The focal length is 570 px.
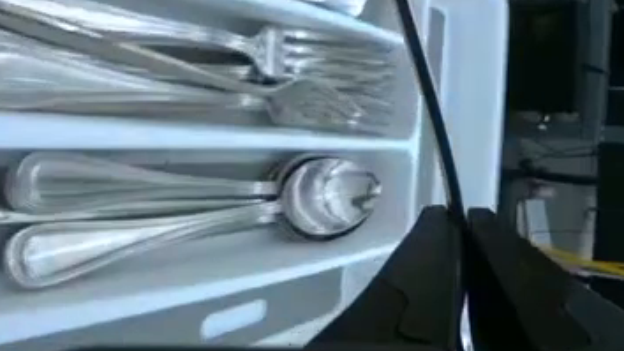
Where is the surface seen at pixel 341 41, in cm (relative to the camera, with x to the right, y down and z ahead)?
(1.5, -6.8, 28.6)

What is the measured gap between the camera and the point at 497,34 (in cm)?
42.2

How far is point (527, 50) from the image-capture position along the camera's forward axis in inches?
92.70

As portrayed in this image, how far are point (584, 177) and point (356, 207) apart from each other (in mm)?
2868

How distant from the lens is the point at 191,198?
0.247 meters

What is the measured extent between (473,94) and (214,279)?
0.273 meters

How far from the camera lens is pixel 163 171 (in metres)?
0.232

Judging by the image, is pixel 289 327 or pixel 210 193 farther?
pixel 289 327

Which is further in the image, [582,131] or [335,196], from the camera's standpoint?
[582,131]

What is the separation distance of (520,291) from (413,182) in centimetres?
27.5

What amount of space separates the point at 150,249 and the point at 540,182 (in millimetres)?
3052

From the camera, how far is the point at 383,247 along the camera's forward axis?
0.327 metres

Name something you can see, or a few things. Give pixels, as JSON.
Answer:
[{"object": "long handle", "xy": [395, 4]}]

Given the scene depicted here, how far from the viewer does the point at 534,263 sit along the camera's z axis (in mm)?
77

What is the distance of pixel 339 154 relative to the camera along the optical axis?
0.296 m

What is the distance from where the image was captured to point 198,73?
23.7 centimetres

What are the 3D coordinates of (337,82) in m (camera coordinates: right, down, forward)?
(0.014, -0.048, 0.292)

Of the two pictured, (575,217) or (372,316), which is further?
(575,217)
